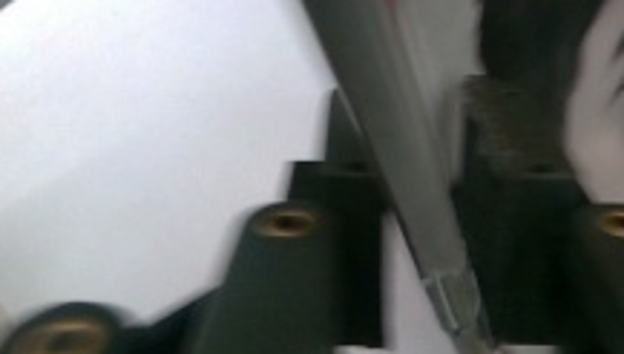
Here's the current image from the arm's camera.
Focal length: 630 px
which of the point at (x=309, y=237) and the point at (x=113, y=107) does the camera see from farther away
point at (x=113, y=107)
What distance is the point at (x=56, y=110) from the camera at, in centimetres? Leave out the unit.
36.2
What depth would a depth sensor at the camera report for the point at (x=309, y=133), in centimetres? Leave out the unit.
32.7
Does the point at (x=475, y=50) appear deeper in the image than the point at (x=214, y=315)?
Yes.
is the point at (x=194, y=44) further away than 28 centimeters from cam
Yes.
Calculate the distance from the point at (x=475, y=50) to the point at (x=113, y=107). (in centimetres) Leave out the unit.
28.0
